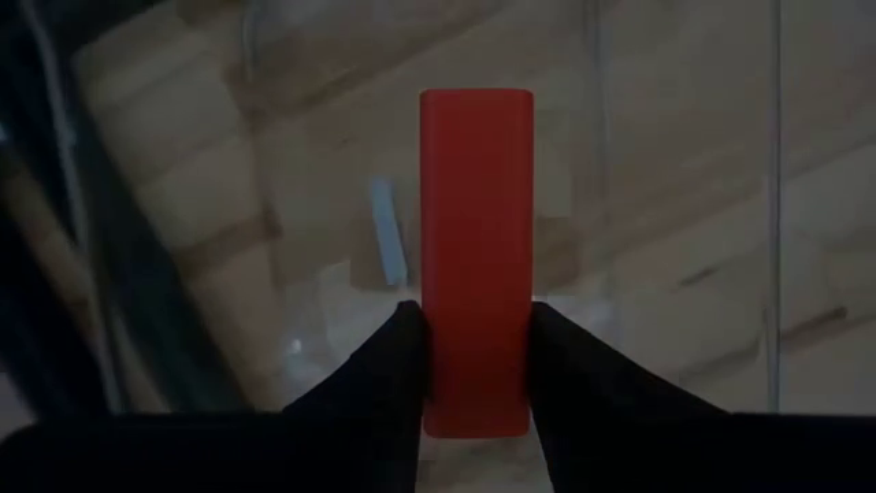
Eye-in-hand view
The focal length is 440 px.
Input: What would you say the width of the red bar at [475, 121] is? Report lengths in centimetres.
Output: 2.3cm
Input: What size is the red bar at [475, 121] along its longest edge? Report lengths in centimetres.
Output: 7.4cm
